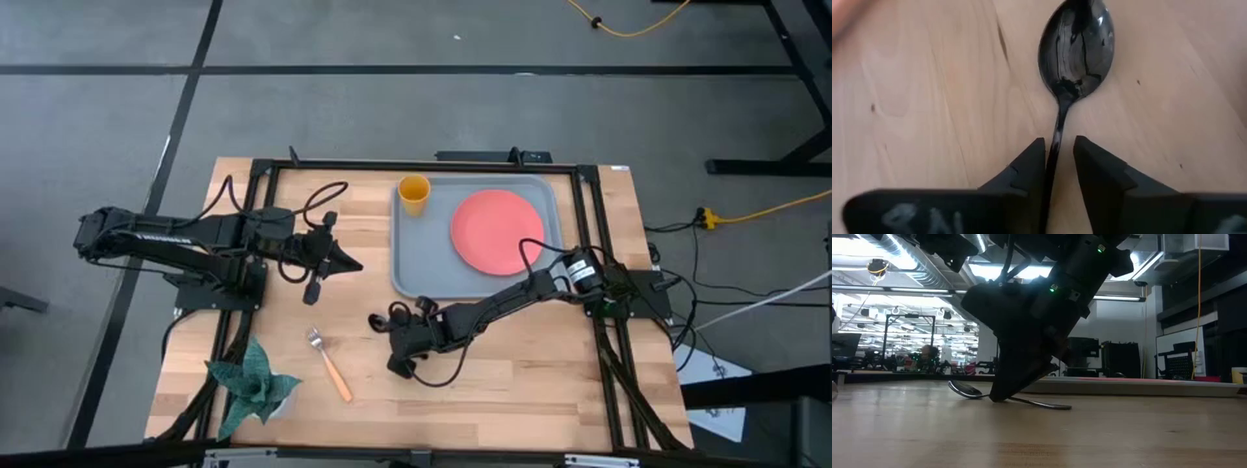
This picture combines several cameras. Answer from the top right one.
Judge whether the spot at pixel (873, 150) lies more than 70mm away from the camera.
yep
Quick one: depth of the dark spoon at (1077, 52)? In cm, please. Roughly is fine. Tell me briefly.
Relative to the camera, the dark spoon at (1077, 52) sits at a depth of 10cm.
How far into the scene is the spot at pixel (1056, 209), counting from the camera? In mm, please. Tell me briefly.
The spot at pixel (1056, 209) lies at roughly 93mm from the camera.
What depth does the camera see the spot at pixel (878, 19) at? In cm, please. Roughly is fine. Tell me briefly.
The distance from the camera to the spot at pixel (878, 19) is 13cm.
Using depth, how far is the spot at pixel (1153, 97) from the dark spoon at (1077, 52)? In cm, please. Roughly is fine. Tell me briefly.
As the crow flies, the spot at pixel (1153, 97) to the dark spoon at (1077, 52) is 4cm.
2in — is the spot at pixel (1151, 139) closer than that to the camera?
nope
